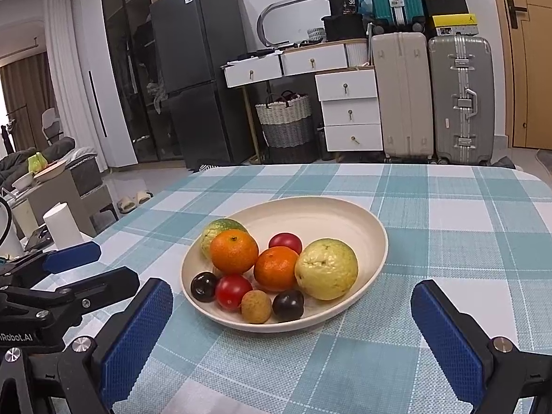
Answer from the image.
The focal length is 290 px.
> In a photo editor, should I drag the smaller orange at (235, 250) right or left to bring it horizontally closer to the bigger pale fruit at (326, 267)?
right
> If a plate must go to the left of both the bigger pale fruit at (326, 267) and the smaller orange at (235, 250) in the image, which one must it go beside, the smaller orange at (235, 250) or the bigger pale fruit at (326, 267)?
the smaller orange
